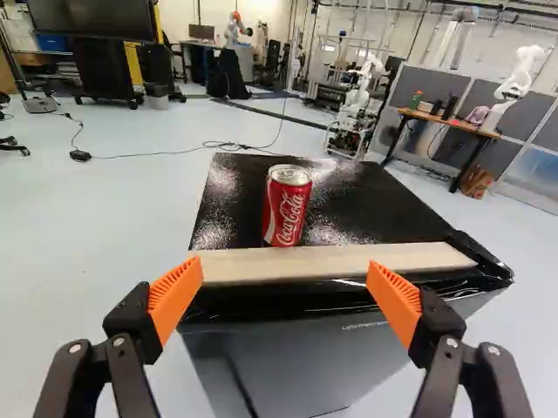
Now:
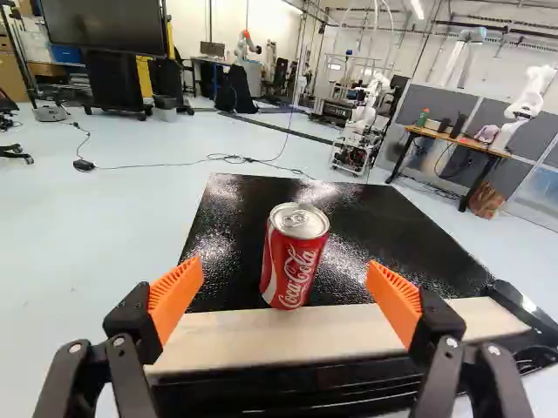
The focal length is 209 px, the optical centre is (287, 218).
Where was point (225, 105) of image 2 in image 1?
[217, 91]
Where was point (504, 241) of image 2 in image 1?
[492, 219]
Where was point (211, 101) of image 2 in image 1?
[203, 87]
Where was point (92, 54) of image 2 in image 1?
[79, 41]
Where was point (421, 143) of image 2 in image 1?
[414, 125]
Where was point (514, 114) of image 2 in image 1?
[503, 94]
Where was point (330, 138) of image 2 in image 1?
[324, 124]
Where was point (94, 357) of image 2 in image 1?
on the gripper
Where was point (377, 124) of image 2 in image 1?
[371, 108]
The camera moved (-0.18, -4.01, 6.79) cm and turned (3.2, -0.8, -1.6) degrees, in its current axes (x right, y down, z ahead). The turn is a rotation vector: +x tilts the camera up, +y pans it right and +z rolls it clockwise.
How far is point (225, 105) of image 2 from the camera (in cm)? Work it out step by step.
In image 1: (217, 91)
Lens distortion: small
Without the rotation = (217, 91) rotated by (-3.2, 0.8, 1.6) degrees = (226, 105)
Parallax in x = 226 - 225 = 1 px, too small to triangulate
Depth by eye ≈ 497.8 cm
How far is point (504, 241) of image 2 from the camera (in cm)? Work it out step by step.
In image 1: (492, 219)
Lens distortion: small
Without the rotation = (492, 219) rotated by (-3.2, 0.8, 1.6) degrees = (498, 237)
Parallax in x = 498 - 504 = -6 px, too small to triangulate
Depth by eye ≈ 206.2 cm
